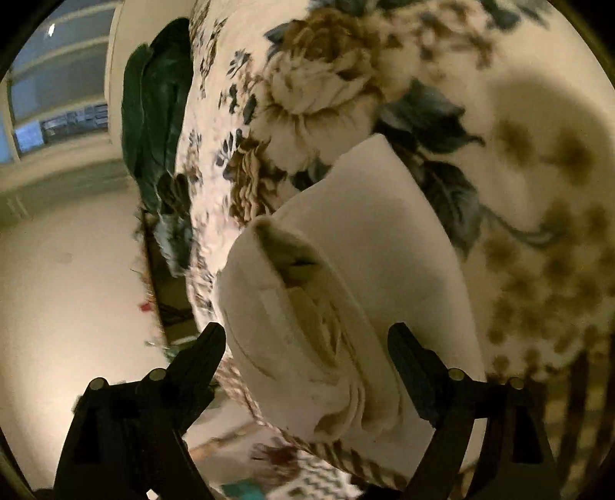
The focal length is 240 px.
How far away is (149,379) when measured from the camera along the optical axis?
0.213 ft

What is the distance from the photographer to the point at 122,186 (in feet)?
5.201

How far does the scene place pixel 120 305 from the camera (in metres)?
1.442

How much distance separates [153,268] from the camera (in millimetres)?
1475

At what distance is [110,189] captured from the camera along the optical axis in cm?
153.2

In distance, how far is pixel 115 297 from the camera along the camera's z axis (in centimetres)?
144.1

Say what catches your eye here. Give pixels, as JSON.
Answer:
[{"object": "window", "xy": [58, 96]}, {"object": "dark green cloth", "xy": [158, 115]}, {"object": "folded pants", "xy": [346, 269]}]

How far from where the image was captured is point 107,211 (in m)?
1.599

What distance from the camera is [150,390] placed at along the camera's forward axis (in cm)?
6.0
